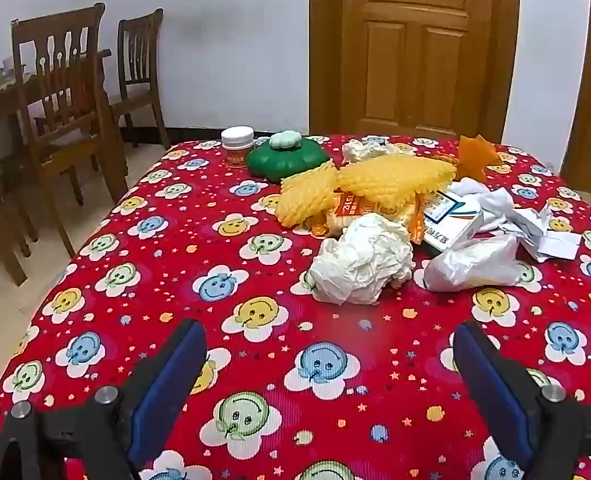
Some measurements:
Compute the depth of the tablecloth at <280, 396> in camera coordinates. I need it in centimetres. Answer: 16.8 cm.
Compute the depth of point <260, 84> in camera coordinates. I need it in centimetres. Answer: 171.8 cm.
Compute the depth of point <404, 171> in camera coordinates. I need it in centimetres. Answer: 25.6 cm.
